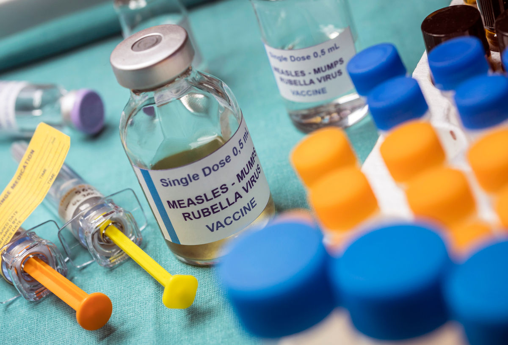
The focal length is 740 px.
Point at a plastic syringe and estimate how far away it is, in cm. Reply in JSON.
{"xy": [108, 231], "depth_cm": 20.4}
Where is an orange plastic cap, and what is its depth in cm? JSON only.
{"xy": [343, 198], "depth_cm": 13.5}
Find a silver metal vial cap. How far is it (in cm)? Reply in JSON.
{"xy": [152, 57], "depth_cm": 17.1}
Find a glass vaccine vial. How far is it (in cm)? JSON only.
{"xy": [187, 147], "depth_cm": 19.1}
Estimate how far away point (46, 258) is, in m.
0.206
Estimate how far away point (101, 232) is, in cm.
20.5
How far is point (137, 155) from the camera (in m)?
0.189
